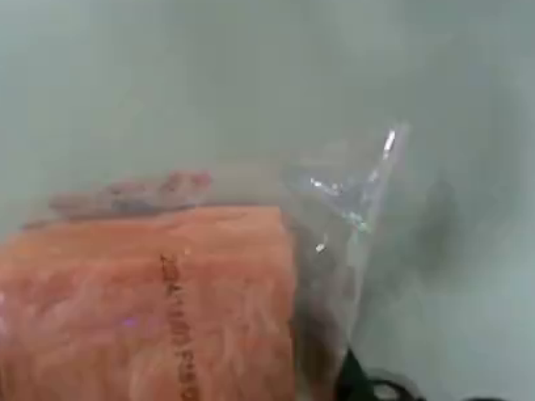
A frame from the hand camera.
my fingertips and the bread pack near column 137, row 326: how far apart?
About 57 mm from the bread pack near column 137, row 326.
